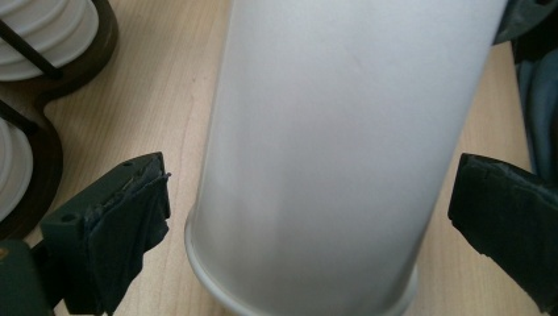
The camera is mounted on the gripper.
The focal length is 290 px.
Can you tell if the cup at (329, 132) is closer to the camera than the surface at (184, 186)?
yep
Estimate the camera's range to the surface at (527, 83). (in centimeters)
26.2cm
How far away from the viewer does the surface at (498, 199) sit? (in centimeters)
6.8cm
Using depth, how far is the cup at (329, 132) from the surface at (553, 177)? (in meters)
0.257m
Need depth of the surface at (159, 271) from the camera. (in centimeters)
15.9cm
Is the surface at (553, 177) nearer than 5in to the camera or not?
nope
